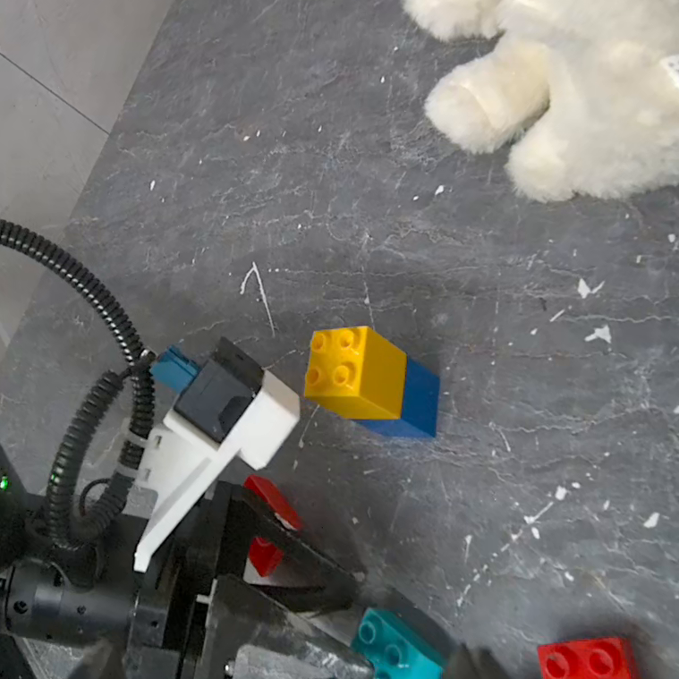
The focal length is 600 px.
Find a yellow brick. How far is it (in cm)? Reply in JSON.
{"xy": [353, 380], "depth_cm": 26.9}
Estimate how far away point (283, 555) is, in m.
0.314
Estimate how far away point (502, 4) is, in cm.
23.9
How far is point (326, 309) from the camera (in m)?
0.400
